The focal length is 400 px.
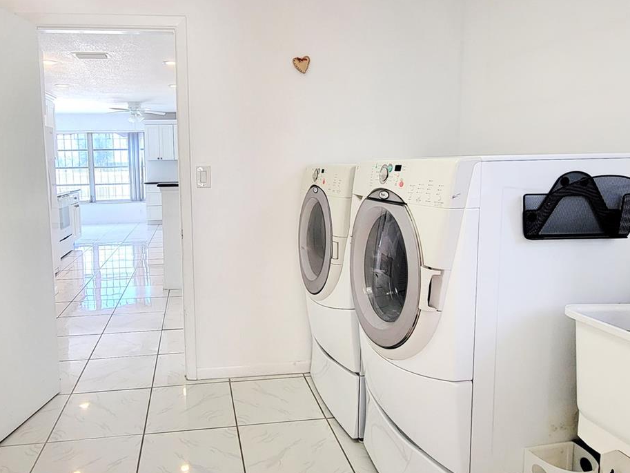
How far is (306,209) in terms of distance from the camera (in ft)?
7.16

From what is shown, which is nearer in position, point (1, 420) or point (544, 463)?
point (544, 463)

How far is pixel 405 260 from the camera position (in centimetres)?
141

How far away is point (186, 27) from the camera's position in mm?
1979

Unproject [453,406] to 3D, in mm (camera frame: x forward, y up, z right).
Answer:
(1297, -488, 377)

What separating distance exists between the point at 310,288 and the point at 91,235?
19.7 ft

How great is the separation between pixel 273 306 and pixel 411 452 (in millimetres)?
1118

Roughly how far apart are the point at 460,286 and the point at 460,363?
22 centimetres

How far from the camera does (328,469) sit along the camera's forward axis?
1.73 metres

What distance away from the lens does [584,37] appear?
180cm

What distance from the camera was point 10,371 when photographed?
5.37 feet

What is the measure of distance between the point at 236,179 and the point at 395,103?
3.30 feet

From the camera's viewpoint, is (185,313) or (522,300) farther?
(185,313)

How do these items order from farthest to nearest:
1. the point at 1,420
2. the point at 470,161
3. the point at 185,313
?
the point at 185,313 → the point at 1,420 → the point at 470,161

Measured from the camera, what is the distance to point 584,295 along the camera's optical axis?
138cm

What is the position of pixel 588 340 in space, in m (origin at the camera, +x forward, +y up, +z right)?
(1.22, -0.26, 0.68)

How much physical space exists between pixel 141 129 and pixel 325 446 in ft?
25.8

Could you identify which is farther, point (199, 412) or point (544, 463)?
point (199, 412)

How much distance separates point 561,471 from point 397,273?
2.22 feet

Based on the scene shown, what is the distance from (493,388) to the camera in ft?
4.36

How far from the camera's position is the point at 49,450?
162 cm

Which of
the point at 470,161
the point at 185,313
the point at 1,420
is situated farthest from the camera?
the point at 185,313

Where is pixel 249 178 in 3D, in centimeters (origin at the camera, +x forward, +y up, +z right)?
(221, 33, -39)
